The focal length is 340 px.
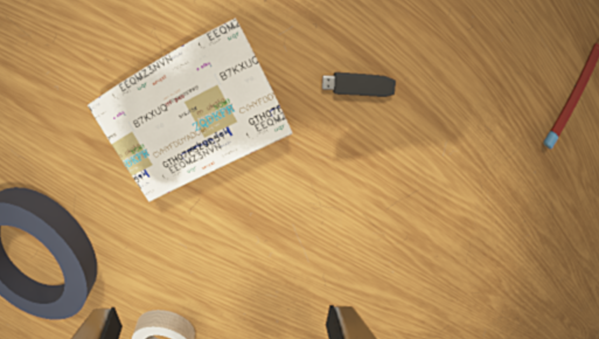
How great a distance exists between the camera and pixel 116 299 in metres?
0.231

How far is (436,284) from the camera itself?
26.9 cm

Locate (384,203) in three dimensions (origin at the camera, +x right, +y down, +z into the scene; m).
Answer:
(0.059, 0.023, 0.228)

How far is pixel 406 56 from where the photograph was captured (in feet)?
0.626

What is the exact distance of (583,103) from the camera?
8.71 inches

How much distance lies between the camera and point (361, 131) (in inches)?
8.08

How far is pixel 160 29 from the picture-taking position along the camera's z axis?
0.540 feet

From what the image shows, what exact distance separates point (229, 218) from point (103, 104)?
0.107 m

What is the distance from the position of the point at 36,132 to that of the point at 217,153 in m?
0.127

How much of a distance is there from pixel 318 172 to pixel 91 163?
0.477 ft

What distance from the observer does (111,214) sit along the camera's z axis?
0.202m

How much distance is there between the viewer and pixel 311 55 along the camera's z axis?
18.3 centimetres

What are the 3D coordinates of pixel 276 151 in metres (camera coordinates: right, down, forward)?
(-0.014, -0.011, 0.202)
